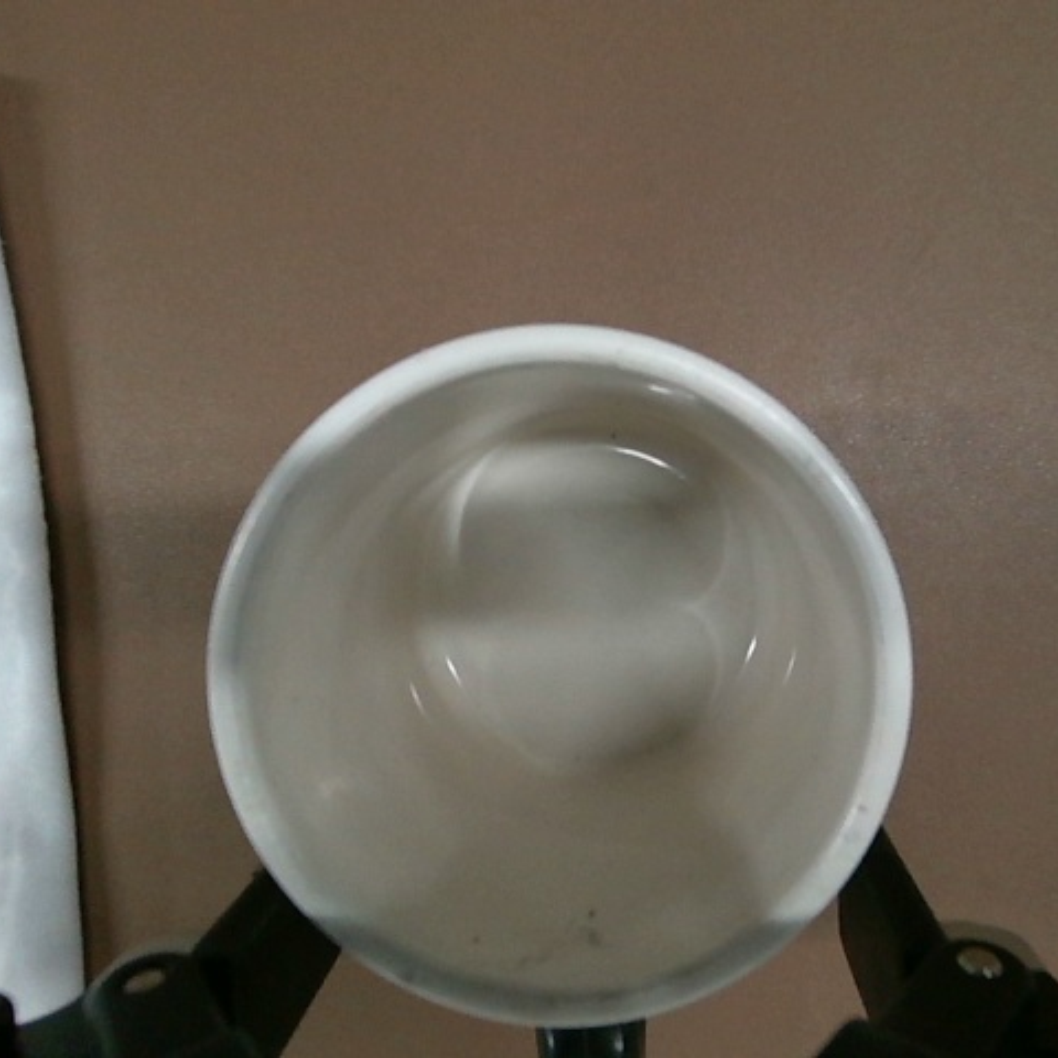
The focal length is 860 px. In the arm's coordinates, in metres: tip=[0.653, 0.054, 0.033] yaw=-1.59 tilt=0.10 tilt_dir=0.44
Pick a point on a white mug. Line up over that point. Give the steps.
White mug: at (560, 640)
Going straight down, the gripper lands at: (590, 842)
Offset right in the picture ≈ -0.010 m
Offset up in the picture ≈ 0.034 m
Picture right, in the arm's axes = (cos(yaw), sin(yaw)) = (cos(-1.59), sin(-1.59)) = (-0.019, -1.000)
Picture up, in the arm's axes = (-sin(yaw), cos(yaw)) = (1.000, -0.019)
Move = offset right · picture right + offset up · picture up = -0.010 · (-0.019, -1.000) + 0.034 · (1.000, -0.019) = (0.034, 0.009) m
New position = tip + move = (0.653, 0.054) + (0.034, 0.009) = (0.687, 0.063) m
Distance to move = √(0.034² + 0.009²) = 0.035 m
Lined up to begin with (within 0.02 m)? 0.035 ≥ 0.02, so no
